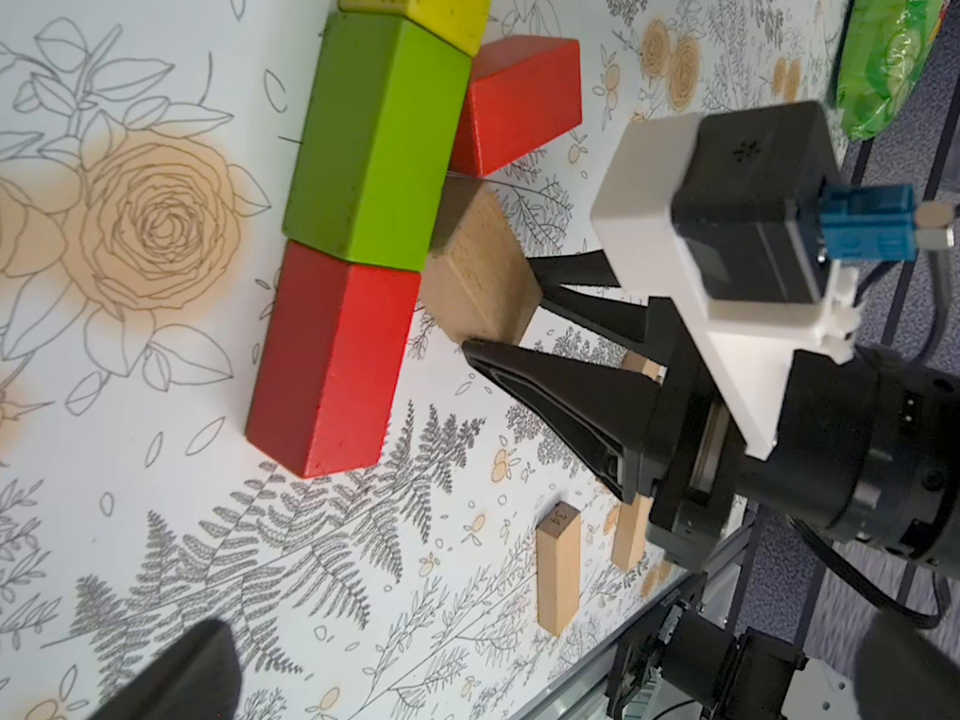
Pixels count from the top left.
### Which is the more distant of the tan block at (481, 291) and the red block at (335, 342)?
The tan block is farther.

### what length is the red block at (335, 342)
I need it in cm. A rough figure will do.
It measures roughly 6 cm.

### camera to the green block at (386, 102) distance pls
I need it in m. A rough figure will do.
About 0.17 m.

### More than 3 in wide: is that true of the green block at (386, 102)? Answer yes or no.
no

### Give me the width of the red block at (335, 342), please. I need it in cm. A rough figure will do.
Just about 4 cm.

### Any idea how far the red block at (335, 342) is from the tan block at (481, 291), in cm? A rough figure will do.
Best guess: 6 cm.

